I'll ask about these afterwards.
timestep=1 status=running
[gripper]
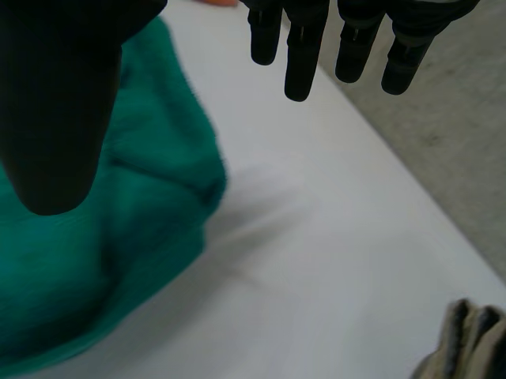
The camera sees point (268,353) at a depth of 237 mm.
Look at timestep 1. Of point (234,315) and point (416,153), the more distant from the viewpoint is point (416,153).
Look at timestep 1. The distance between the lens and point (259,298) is 260 mm.
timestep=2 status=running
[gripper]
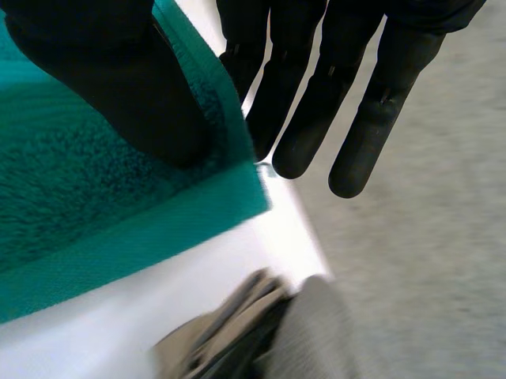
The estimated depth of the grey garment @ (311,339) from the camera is 256 mm.
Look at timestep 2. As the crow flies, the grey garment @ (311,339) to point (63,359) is 197 mm.
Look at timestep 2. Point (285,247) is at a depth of 564 mm.
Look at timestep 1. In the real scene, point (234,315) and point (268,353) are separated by 38 mm, point to point.
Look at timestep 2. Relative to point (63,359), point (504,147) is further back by 234 mm.
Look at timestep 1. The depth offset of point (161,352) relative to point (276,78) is -321 mm.
